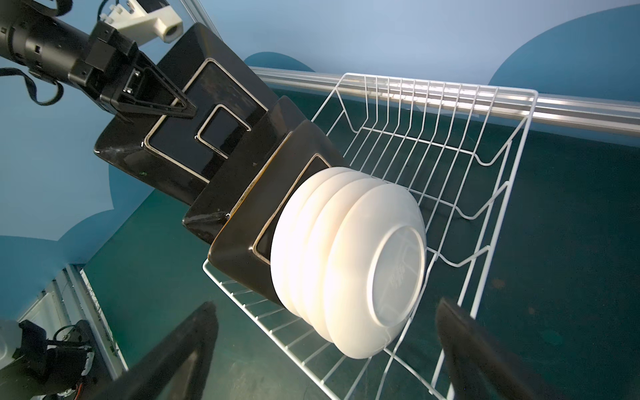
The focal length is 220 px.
distance camera point 278,369
Measure in centimeters. approx. 34.5cm
What's the depth to the black square plate seen at 212,85 in centimeters? approx. 29.1cm
Of point 185,252 and point 526,106, which sits deeper in the scene? point 185,252
How far away from the viewer does point 195,177 sit in centimeters? approx. 29.3cm
Give me the depth of point 113,37. Measure in centimeters. approx. 22.2cm
Can you tell me which is farther away, point 324,242 or point 356,90? point 356,90
what's the real distance point 113,37 to point 185,252
Measure in centimeters. approx. 42.6cm
